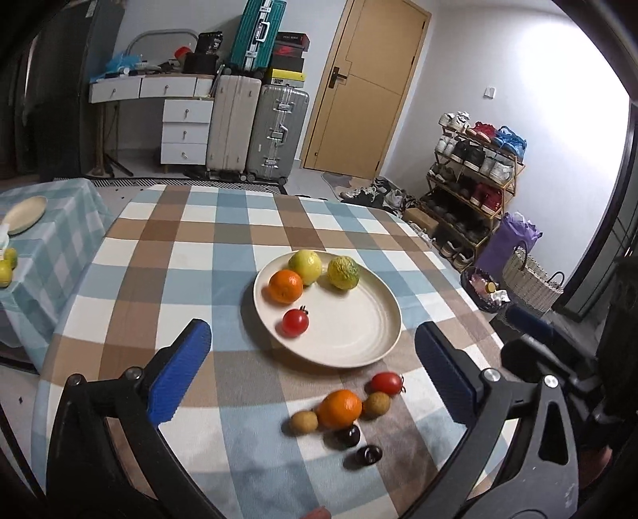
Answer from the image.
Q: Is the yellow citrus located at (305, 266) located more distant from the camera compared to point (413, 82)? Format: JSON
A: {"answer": false}
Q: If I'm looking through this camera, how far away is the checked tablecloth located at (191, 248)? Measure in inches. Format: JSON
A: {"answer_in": 13.9}
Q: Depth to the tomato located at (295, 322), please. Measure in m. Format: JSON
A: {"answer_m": 0.262}
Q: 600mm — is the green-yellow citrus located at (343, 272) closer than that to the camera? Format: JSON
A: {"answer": true}
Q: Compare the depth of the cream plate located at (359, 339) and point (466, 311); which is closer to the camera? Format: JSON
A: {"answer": "cream plate located at (359, 339)"}
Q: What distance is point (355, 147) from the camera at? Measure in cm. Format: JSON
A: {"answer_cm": 251.1}
